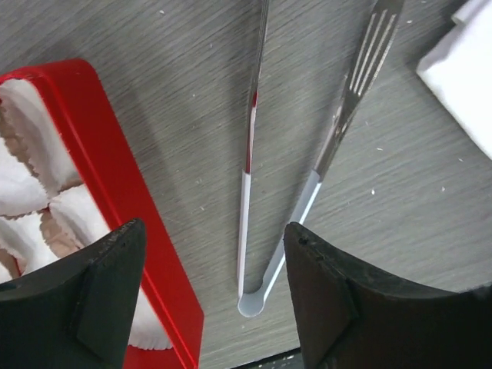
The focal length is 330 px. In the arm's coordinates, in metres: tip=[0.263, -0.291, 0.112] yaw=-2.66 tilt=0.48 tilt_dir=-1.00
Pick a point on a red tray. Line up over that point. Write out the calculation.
Red tray: pixel (66, 82)
Where the gripper would land: (221, 159)
Error right in the image ≈ -0.083 m
Error up in the image ≈ 0.058 m
Image right, in the arm's axes = (cos(yaw), sin(yaw)) = (cos(-2.66), sin(-2.66)) = (-0.886, -0.463)
Image up, in the arm's axes = (-sin(yaw), cos(yaw)) = (0.463, -0.886)
Move = error right · image right + error up · image up = -0.083 · (-0.886, -0.463) + 0.058 · (0.463, -0.886) = (0.100, -0.013) m
Goal = tip + move = (0.263, -0.291) + (0.100, -0.013) = (0.363, -0.304) m
Distance to move = √(0.100² + (-0.013)²) = 0.101 m
Lined up before the move (within 0.02 m)? 0.101 ≥ 0.02, so no
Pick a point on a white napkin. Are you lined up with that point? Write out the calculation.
White napkin: pixel (483, 68)
Where the gripper would land: (221, 159)
Error right in the image ≈ 0.146 m
Error up in the image ≈ 0.065 m
Image right, in the arm's axes = (cos(yaw), sin(yaw)) = (cos(-2.66), sin(-2.66)) = (-0.886, -0.463)
Image up, in the arm's axes = (-sin(yaw), cos(yaw)) = (0.463, -0.886)
Move = error right · image right + error up · image up = 0.146 · (-0.886, -0.463) + 0.065 · (0.463, -0.886) = (-0.099, -0.125) m
Goal = tip + move = (0.263, -0.291) + (-0.099, -0.125) = (0.164, -0.416) m
Distance to move = √((-0.099)² + (-0.125)²) = 0.159 m
Lined up (within 0.02 m)? 0.159 ≥ 0.02, so no
